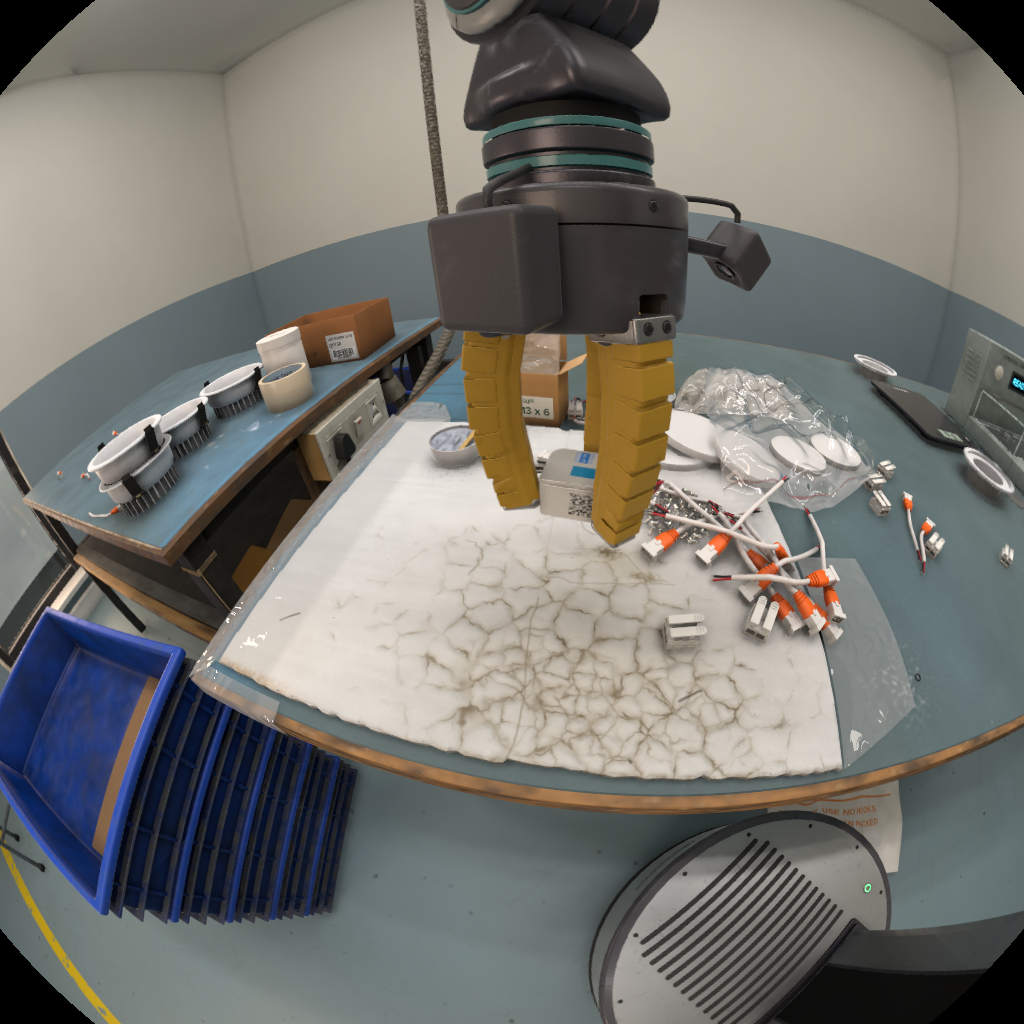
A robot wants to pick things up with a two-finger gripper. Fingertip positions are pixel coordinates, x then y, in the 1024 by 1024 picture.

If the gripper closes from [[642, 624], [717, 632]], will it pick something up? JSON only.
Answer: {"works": true}

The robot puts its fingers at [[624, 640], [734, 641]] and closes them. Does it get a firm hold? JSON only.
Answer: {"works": true}

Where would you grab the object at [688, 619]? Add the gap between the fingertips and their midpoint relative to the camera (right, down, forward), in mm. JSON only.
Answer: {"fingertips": [[678, 610], [682, 665]], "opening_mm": 40, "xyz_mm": [102, 76, 218]}

